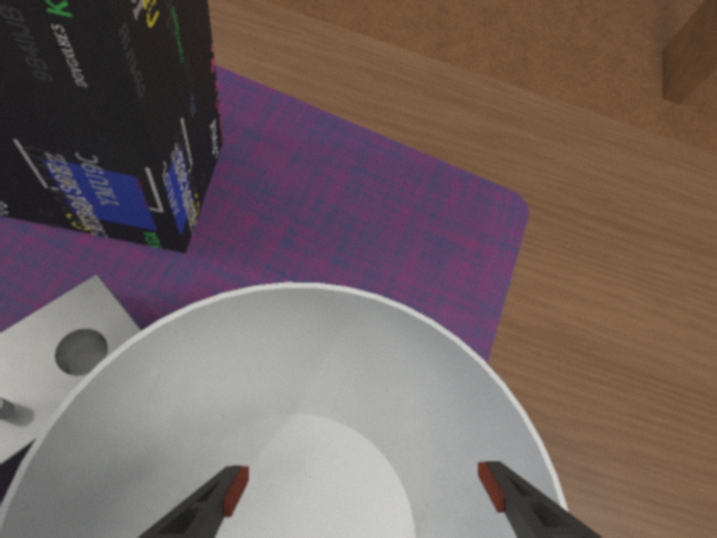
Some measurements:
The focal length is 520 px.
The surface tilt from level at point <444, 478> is 48 degrees.
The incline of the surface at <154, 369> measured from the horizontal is 72 degrees.
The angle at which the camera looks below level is 63 degrees.
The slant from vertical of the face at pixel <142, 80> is 0 degrees.
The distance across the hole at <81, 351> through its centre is 23 millimeters.
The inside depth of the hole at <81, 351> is 19 millimeters.
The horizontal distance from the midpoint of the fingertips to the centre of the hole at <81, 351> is 130 millimeters.
